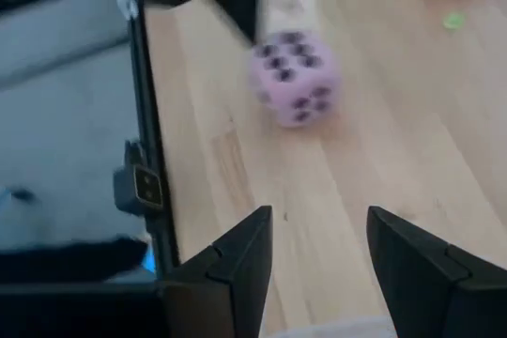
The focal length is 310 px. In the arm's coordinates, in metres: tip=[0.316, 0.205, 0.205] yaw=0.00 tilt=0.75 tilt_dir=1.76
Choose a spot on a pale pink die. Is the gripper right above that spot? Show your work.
Pale pink die: pixel (295, 81)
Going straight down, the gripper lands at: (342, 263)
Offset right in the picture ≈ -0.036 m
Offset up in the picture ≈ 0.167 m
Picture right, in the arm's axes = (cos(yaw), sin(yaw)) = (cos(0.00), sin(0.00)) = (1.000, 0.000)
Picture up, in the arm's axes = (-sin(yaw), cos(yaw)) = (0.000, 1.000)
Move = offset right × picture right + offset up × picture up = -0.036 × (1.000, 0.000) + 0.167 × (0.000, 1.000) = (-0.036, 0.167) m
Target = tip + move = (0.316, 0.205) + (-0.036, 0.167) = (0.280, 0.372) m
Distance to move = √((-0.036)² + 0.167²) = 0.171 m
Lined up (within 0.02 m)? 0.171 ≥ 0.02, so no
